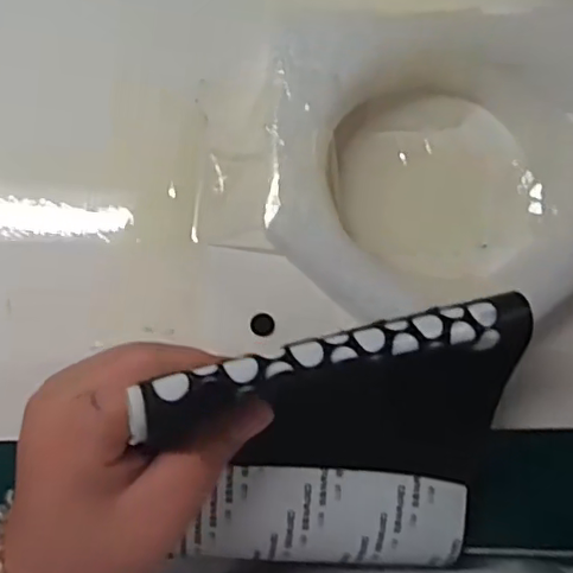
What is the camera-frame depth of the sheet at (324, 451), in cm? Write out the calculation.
Edges: (130, 434), (532, 336)
True span across the view: about 15.1 cm
Span in the image = sqrt((532 - 130)^2 + (434 - 336)^2) = 414 px
Focal length: about 670 px
Distance from the camera = focal length * true span / span in the image = 670 * 15.1 / 414 = 24.4 cm
